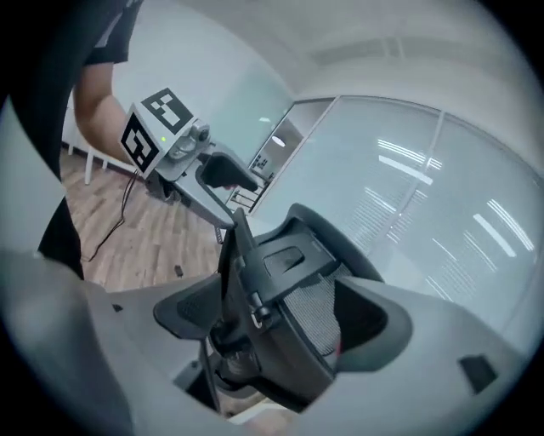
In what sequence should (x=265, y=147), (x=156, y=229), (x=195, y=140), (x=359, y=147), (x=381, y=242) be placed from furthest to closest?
1. (x=265, y=147)
2. (x=156, y=229)
3. (x=359, y=147)
4. (x=381, y=242)
5. (x=195, y=140)

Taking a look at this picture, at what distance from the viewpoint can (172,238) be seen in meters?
1.131

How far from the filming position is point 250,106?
1570mm

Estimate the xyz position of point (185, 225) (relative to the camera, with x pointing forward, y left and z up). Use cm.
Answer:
(140.4, 108.0, -11.7)

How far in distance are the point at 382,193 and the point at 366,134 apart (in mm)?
544

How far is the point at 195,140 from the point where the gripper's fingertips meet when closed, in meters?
0.193

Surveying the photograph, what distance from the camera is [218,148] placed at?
0.612 ft

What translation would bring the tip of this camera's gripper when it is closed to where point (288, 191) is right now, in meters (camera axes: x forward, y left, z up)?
(1.083, -0.151, 0.285)

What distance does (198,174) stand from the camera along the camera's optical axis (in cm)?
14.9

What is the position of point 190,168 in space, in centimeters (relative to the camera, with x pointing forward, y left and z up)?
(14.5, 10.8, 6.2)

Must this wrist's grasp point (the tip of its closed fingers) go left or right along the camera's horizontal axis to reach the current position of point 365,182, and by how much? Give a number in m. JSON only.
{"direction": "right", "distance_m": 0.637}

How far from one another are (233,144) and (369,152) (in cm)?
178.2

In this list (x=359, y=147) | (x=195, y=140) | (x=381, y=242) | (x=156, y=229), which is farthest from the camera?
(x=156, y=229)

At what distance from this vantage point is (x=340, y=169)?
89.9 centimetres

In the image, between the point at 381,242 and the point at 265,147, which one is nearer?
the point at 381,242

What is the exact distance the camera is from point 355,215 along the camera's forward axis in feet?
2.457

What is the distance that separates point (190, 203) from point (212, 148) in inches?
3.97

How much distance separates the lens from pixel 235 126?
65.14 inches

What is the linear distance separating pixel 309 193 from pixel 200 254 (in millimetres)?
1234

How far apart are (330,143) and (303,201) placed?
0.596 m

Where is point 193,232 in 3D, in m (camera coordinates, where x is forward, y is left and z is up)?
(1.398, 0.964, -0.197)

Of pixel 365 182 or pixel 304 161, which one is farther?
pixel 304 161

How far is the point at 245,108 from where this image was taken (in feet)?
5.147

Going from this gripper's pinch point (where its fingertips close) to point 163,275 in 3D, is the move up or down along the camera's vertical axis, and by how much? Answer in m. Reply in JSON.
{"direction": "down", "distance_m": 0.424}

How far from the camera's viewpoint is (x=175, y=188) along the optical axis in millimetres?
131

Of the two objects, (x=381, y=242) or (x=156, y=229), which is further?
(x=156, y=229)

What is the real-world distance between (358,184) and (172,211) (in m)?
1.999
